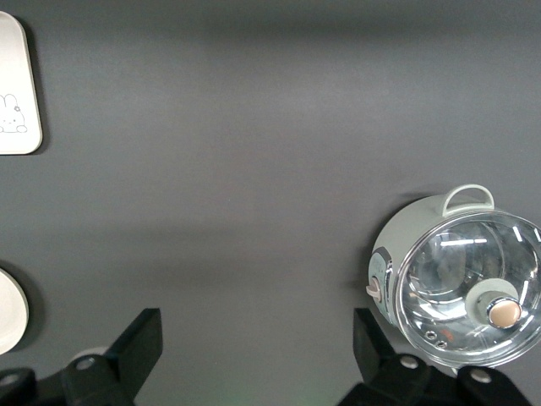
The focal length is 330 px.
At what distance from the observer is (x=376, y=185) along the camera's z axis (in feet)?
1.855

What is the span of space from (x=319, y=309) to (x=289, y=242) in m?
0.144

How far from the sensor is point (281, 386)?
2.137 feet

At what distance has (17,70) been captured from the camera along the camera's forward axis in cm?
53.0

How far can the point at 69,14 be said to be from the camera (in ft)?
1.692

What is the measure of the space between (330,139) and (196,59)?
25.4 centimetres

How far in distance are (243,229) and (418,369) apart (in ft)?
1.621

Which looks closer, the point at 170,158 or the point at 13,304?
the point at 170,158

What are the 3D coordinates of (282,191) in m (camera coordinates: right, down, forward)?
(0.017, -0.022, 0.569)

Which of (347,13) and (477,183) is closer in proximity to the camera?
(347,13)

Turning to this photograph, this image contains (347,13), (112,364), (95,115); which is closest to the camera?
(112,364)

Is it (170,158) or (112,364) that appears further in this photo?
(170,158)

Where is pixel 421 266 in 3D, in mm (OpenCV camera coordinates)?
(261, 110, 572)

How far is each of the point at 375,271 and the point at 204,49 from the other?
17.62 inches

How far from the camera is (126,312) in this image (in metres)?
0.621

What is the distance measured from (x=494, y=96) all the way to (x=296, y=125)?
1.080 feet

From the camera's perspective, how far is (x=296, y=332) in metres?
0.626

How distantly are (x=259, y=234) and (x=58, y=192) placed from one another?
0.363 meters

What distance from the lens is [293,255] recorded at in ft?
1.947

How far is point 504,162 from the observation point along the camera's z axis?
0.554 meters

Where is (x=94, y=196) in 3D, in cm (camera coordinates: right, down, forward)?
(-31.6, -1.4, 57.6)

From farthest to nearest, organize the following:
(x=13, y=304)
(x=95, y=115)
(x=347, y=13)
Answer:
(x=13, y=304), (x=95, y=115), (x=347, y=13)

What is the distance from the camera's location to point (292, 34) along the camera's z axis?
51.7 cm
